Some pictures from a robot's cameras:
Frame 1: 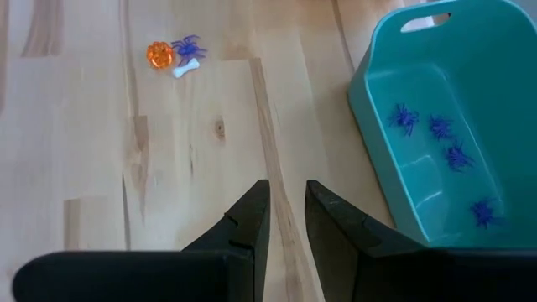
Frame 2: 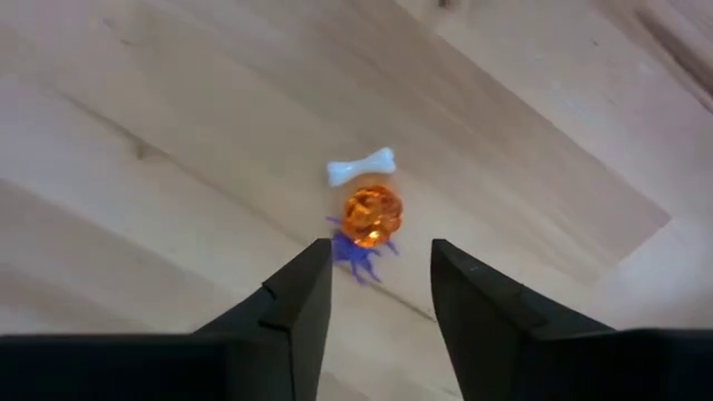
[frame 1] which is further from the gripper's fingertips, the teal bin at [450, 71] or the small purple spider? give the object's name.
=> The teal bin
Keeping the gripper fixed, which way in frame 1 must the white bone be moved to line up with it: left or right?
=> Right
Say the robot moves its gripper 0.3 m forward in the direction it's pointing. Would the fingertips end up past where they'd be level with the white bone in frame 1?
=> Yes
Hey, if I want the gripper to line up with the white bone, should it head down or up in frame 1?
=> Up
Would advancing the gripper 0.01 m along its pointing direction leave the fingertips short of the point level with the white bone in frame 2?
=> Yes
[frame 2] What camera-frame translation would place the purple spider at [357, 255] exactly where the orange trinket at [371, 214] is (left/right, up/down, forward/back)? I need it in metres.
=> 0.01 m right, 0.02 m up, 0.02 m back
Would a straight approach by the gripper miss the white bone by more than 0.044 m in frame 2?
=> No
